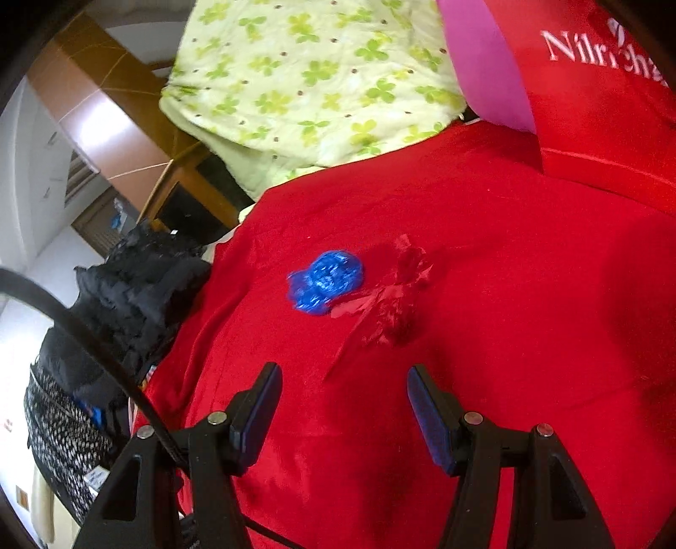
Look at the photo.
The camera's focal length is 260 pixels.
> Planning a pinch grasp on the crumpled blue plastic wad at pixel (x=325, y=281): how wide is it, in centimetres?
5.6 centimetres
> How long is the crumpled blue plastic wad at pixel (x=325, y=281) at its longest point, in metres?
0.104 metres
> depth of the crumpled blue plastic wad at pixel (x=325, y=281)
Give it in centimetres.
32.1 centimetres
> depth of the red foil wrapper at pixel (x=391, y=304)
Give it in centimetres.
25.1 centimetres
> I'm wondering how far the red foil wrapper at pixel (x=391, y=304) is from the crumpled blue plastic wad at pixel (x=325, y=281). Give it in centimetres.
10.1 centimetres
